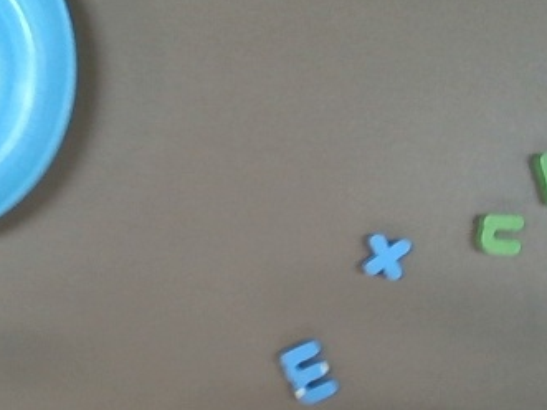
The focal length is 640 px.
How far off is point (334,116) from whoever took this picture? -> 39.0 cm
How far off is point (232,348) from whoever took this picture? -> 38.8 cm
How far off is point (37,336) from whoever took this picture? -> 37.7 cm
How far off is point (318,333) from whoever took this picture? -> 39.3 cm
